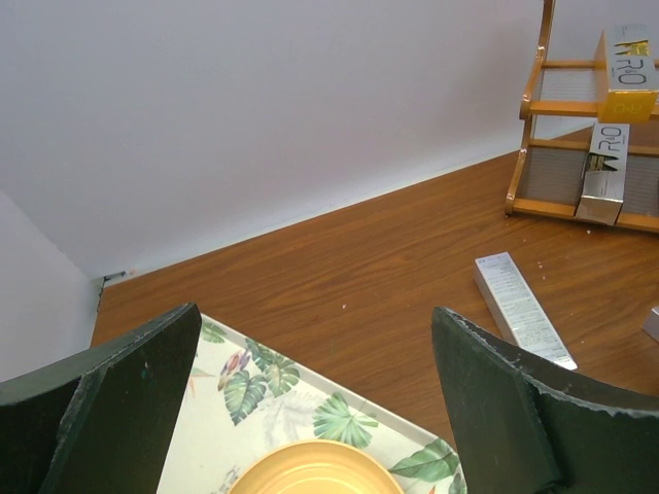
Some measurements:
**Question:** Looking at this photo, what's the depth of the spot at pixel (x=501, y=450)? Use inches. Tell me briefly.
**Answer:** The camera is 3.5 in from the spot at pixel (x=501, y=450).

**Question:** Which is farther out, the spot at pixel (x=496, y=452) or the spot at pixel (x=145, y=130)? Tell me briefly.
**Answer:** The spot at pixel (x=145, y=130) is further away.

**Question:** I want to know how far the spot at pixel (x=472, y=415) is from the camera. Use inches. Tell me briefly.
**Answer:** 4.2 in from the camera.

**Question:** what is distance of the spot at pixel (x=295, y=359) to the camera
Use inches. Tell me briefly.
**Answer:** Its depth is about 20.2 in.

**Question:** depth from camera for the spot at pixel (x=199, y=245)
Use inches. Tell me briefly.
**Answer:** It's 28.5 in away.

